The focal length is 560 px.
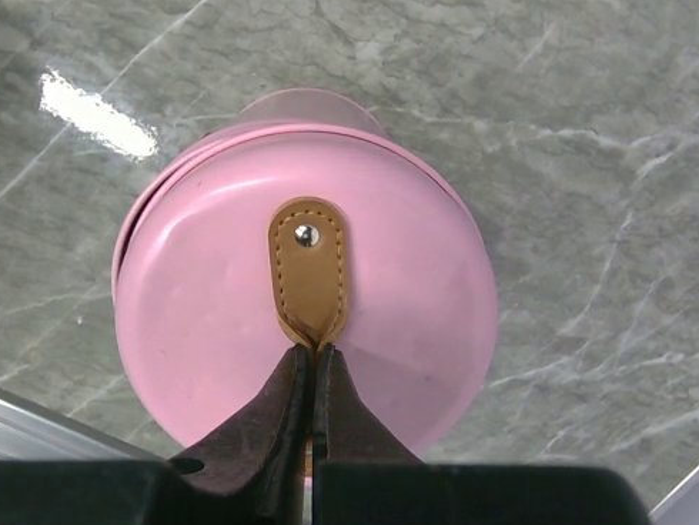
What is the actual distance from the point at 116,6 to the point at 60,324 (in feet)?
0.613

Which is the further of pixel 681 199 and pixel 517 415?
pixel 517 415

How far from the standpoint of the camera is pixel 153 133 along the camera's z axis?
11.92 inches

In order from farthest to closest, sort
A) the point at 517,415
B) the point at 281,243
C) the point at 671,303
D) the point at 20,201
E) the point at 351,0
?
the point at 517,415, the point at 671,303, the point at 20,201, the point at 351,0, the point at 281,243

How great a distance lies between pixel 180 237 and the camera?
0.139 meters

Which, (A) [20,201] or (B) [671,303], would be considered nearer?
(A) [20,201]

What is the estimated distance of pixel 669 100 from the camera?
30.8 cm

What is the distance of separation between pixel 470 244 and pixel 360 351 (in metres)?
0.040

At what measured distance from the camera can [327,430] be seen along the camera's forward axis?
0.291 feet

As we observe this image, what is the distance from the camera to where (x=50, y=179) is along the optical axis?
30.9 cm

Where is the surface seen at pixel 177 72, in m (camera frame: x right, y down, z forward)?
(-0.089, -0.098, 0.293)

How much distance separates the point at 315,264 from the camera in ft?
0.458

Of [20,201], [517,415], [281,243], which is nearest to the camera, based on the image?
[281,243]

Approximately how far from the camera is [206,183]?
0.449 ft

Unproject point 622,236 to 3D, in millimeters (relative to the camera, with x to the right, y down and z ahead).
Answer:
(160, -15, 334)

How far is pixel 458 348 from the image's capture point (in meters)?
0.151

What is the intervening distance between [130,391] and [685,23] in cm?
38.1

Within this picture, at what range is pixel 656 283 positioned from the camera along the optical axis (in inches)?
13.61

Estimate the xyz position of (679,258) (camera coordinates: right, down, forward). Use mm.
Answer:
(198, -2, 340)

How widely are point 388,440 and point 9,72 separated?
11.85 inches

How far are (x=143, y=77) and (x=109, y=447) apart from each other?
244 millimetres

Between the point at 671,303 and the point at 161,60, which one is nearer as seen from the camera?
the point at 161,60

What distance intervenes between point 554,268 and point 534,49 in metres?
0.125
